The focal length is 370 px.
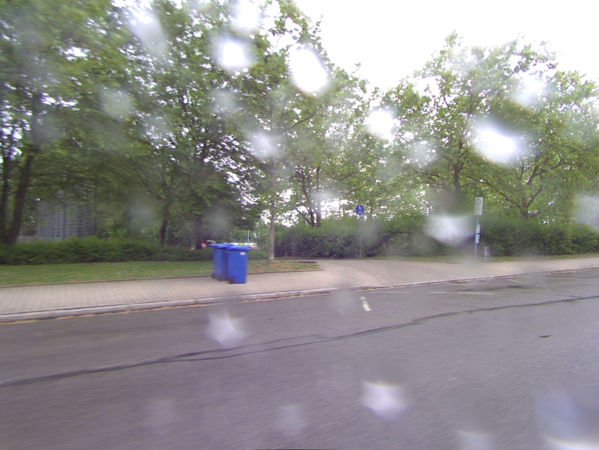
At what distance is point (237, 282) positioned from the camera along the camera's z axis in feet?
34.6

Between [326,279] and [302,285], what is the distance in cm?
125

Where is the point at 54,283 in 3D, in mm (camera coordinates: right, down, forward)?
(-6318, 1443, 9427)

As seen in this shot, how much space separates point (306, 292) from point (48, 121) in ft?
38.0

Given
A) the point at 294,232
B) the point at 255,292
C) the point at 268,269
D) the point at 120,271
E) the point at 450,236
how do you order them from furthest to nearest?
the point at 294,232 > the point at 450,236 > the point at 268,269 > the point at 120,271 > the point at 255,292

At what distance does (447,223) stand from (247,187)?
12.2 m

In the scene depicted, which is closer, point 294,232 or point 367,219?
point 367,219

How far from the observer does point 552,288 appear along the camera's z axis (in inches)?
398

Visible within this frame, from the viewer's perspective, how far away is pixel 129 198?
548 inches

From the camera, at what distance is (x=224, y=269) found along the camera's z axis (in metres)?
11.2

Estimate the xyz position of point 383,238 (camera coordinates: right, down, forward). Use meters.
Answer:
(4.86, 0.75, 21.37)

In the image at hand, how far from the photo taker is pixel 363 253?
20.7 m

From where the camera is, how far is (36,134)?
14.3m

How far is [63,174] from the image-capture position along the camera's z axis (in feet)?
42.6

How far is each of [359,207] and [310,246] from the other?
5076 millimetres

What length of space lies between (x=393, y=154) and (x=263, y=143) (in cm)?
783

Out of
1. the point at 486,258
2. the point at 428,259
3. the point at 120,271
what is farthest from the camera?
the point at 486,258

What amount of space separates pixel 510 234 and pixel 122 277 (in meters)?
23.6

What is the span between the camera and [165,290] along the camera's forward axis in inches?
358

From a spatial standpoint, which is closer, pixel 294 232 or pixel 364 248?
pixel 364 248

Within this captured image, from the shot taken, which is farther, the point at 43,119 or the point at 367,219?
the point at 367,219

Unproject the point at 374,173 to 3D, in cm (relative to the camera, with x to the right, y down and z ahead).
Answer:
(369, -239, 1807)

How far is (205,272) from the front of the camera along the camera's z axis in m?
11.8
